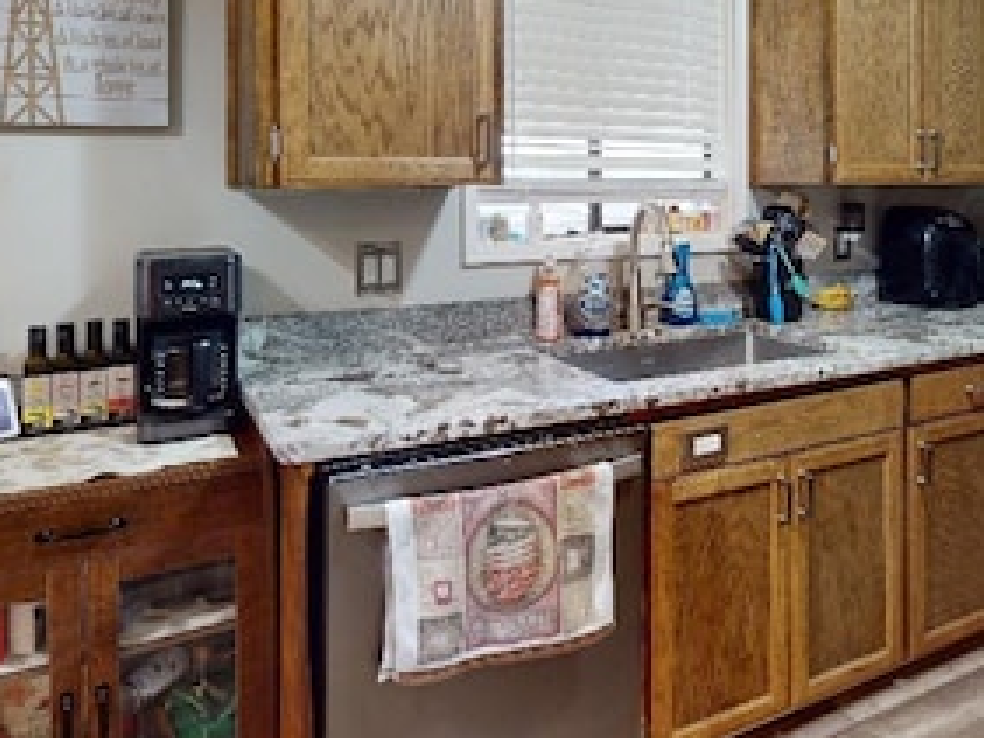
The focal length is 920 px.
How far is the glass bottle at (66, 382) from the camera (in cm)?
189.0
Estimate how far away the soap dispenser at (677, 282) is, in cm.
269.9
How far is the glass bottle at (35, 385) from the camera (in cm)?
186.6
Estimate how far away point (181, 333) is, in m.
1.812
